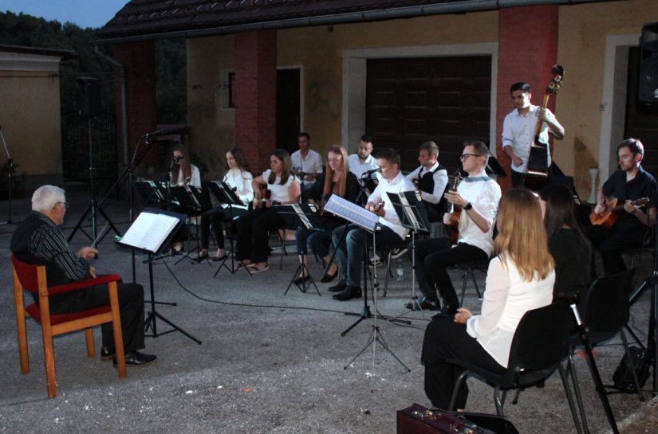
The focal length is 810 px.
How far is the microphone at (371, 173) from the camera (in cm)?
874.6
